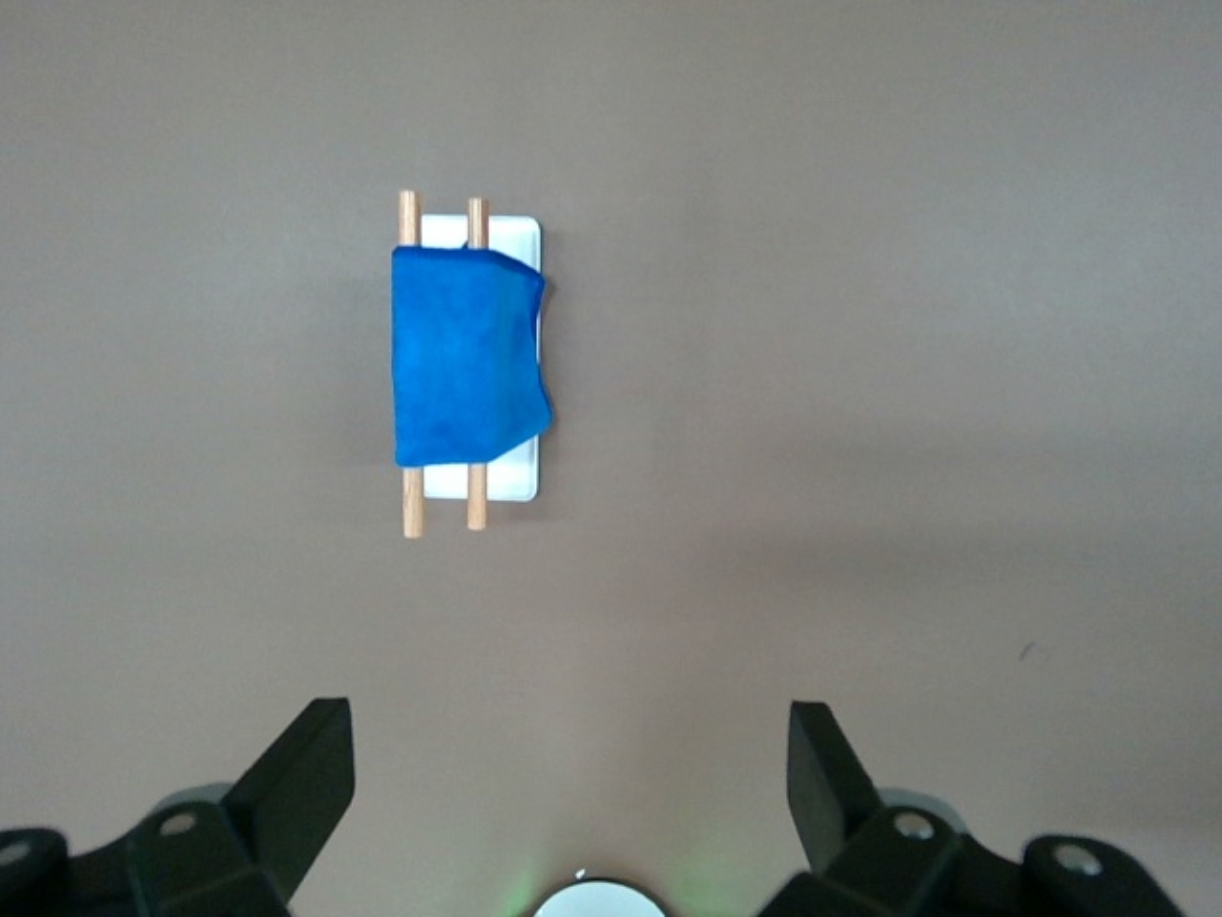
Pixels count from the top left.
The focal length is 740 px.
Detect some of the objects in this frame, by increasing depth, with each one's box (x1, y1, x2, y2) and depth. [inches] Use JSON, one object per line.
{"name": "wooden stick", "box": [399, 191, 424, 539], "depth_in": 19.6}
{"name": "wooden stick", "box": [468, 197, 489, 531], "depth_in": 20.4}
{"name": "blue cloth", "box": [391, 246, 552, 468], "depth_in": 21.0}
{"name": "white plastic tray", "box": [422, 214, 542, 502], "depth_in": 25.5}

